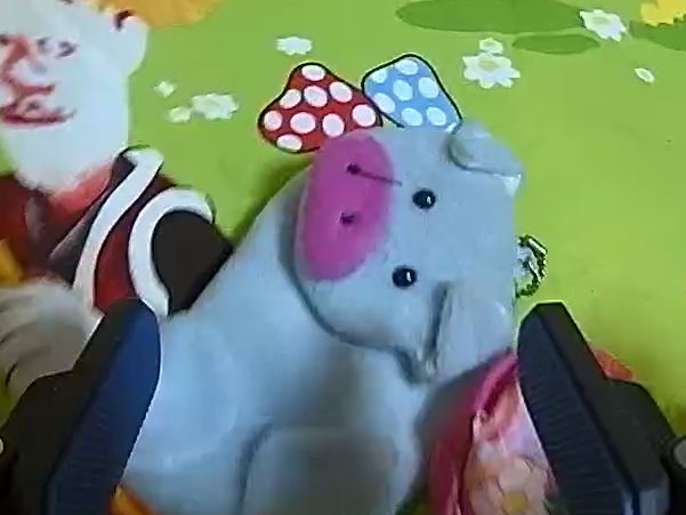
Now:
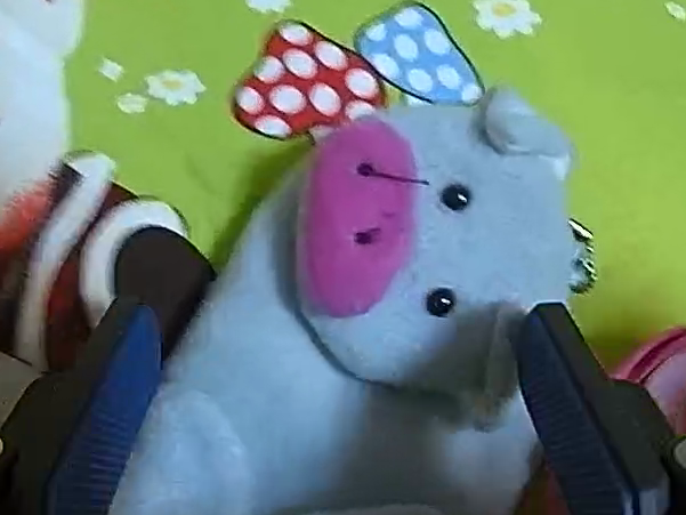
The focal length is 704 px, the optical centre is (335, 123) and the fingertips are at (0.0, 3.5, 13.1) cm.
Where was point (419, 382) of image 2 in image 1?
[382, 339]
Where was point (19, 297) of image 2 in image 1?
[81, 246]
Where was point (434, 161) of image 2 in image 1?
[409, 169]
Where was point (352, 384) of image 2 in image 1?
[328, 335]
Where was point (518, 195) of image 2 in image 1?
[475, 202]
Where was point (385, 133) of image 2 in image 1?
[371, 143]
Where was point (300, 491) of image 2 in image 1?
[279, 409]
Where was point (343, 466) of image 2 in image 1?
[315, 393]
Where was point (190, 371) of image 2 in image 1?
[203, 314]
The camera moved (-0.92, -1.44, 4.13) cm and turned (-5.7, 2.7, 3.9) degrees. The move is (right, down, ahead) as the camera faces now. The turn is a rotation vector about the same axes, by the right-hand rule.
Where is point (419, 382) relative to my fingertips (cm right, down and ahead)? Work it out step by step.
Same point in image 1: (382, 339)
Lens distortion: significant, but it mostly cancels in the depth
Without the rotation = (382, 339) rotated by (5.7, -2.7, -3.9) degrees = (360, 262)
Parallax in y = 262 − 382 = -120 px
Pixels from centre = 262 − 123 = 139 px
Depth = (focal length × move down − pixels from centre × move ahead) ÷ parallax = (704 × (-1.44) − 139 × 4.13) ÷ (-120) = (-1013.76 − 574.07) ÷ (-120) = -1587.83 ÷ (-120) = 13.2 cm
Right of the camera ≈ 1.7 cm
Down from the camera ≈ 5.1 cm
Offset = (right, down, depth) − fingertips = (1.7, 5.1, 13.2) − (0.0, 3.5, 13.1) = (1.7, 1.6, 0.1) cm
Between the fingers? maybe
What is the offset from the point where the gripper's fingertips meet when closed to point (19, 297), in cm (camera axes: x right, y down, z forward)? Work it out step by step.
Same point in image 1: (81, 246)
Lens distortion: significant, but it mostly cancels in the depth
Without the rotation = (81, 246) rotated by (5.7, -2.7, -3.9) degrees = (53, 195)
Parallax in y = 195 − 297 = -102 px
Pixels from centre = 195 − 123 = 72 px
Depth = (focal length × move down − pixels from centre × move ahead) ÷ parallax = (704 × (-1.44) − 72 × 4.13) ÷ (-102) = (-1013.76 − 297.36) ÷ (-102) = -1311.12 ÷ (-102) = 12.9 cm
Right of the camera ≈ -6.3 cm
Down from the camera ≈ 3.5 cm
Offset = (right, down, depth) − fingertips = (-6.3, 3.5, 12.9) − (0.0, 3.5, 13.1) = (-6.3, 0.0, -0.2) cm
Between the fingers? no
